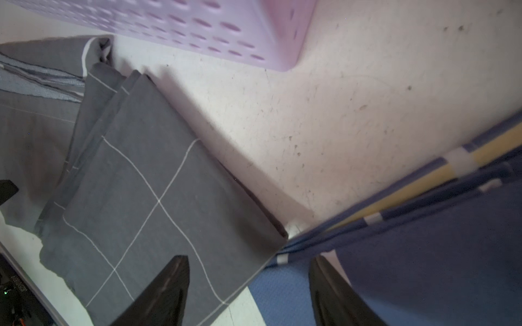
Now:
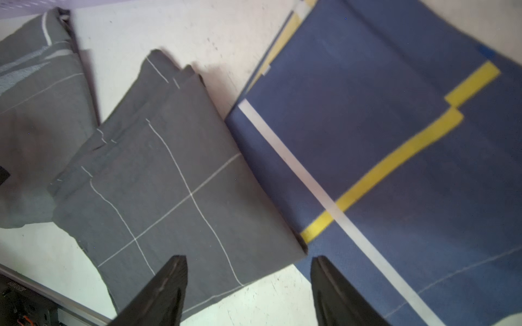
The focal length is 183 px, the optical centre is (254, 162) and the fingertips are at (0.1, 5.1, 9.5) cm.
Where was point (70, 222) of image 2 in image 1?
[54, 261]
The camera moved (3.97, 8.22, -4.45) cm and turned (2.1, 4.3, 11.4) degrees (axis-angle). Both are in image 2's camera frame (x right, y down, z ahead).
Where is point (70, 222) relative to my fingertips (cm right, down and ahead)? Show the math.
In image 1: (54, 261)
Lens distortion: small
Without the rotation = (54, 261) rotated by (-2.1, -4.3, -11.4) degrees = (43, 323)
Shift in y = 323 - 222 = 101 px
Pixels from centre = 323 - 162 = 161 px
Depth = (focal length * move down - pixels from centre * move ahead) / shift = (183 * 8.22 - 161 * (-4.45)) / 101 = (1504.26 - (-716.45)) / 101 = 2220.71 / 101 = 22.0 cm
Right of the camera ~ -22.2 cm
Down from the camera ~ 6.7 cm
Offset = (right, down, depth) - fingertips = (-22.2, 6.7, 22.0) - (0.1, 5.1, 9.5) = (-22.3, 1.6, 12.5) cm
Between the fingers? no
